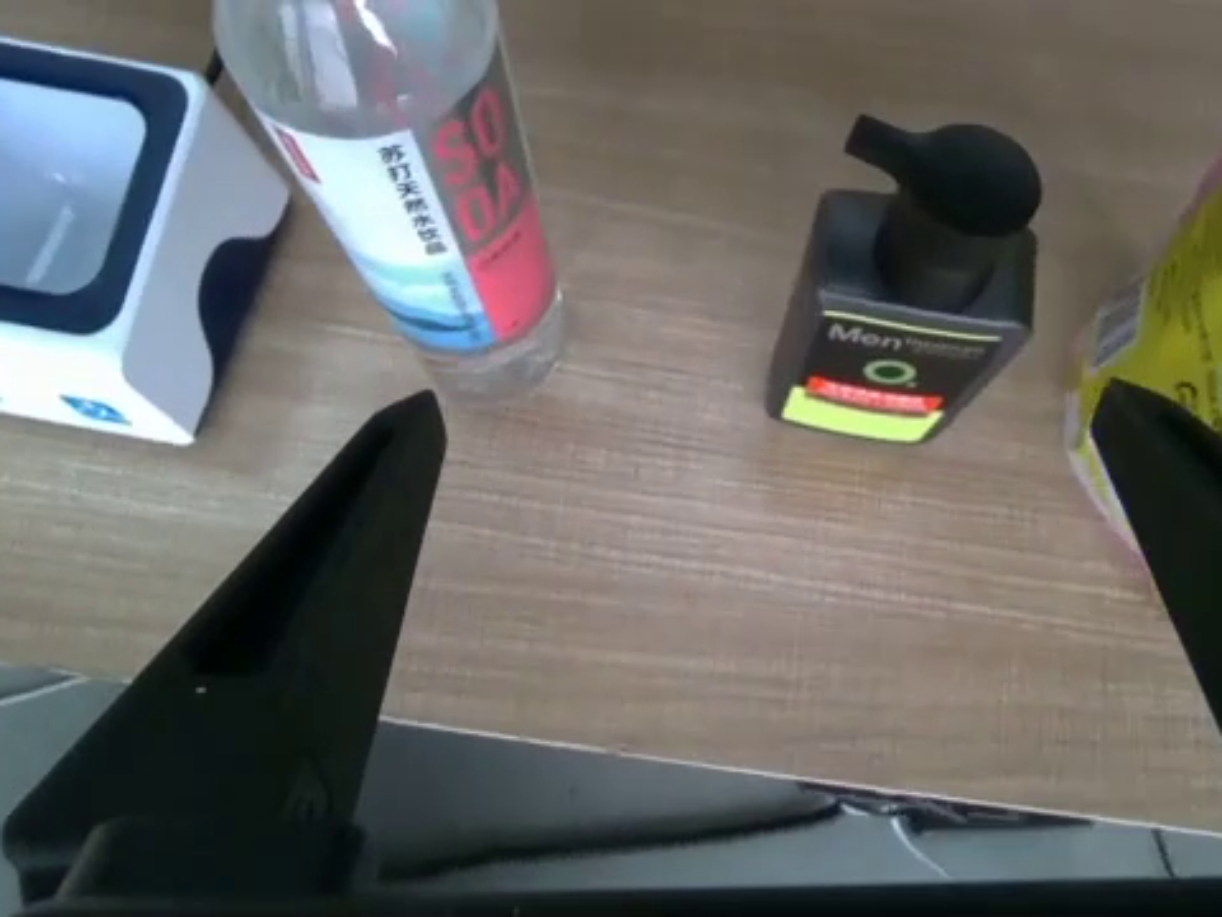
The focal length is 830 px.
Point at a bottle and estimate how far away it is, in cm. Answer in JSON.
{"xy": [915, 289], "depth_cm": 20.5}
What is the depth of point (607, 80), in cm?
35.8
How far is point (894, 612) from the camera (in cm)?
29.2
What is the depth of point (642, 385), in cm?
31.4
